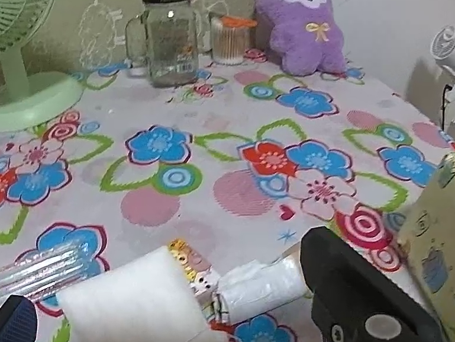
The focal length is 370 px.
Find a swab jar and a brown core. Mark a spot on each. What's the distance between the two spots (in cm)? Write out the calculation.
Swab jar: at (227, 41), depth: about 54.9 cm
Brown core: at (263, 287), depth: about 22.5 cm
Gap across the image: about 31.1 cm
Depth gap = 54.9 - 22.5 = 32.4 cm
Straight-line distance = sqrt(gap across the image^2 + depth gap^2) = sqrt(31.1^2 + 32.4^2) = 44.9 cm
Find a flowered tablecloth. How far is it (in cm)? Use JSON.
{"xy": [168, 207], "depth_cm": 32.2}
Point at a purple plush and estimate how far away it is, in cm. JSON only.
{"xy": [301, 21], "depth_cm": 50.0}
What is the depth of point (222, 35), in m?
0.543
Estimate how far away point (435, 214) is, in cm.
20.5
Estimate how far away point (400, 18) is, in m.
0.639
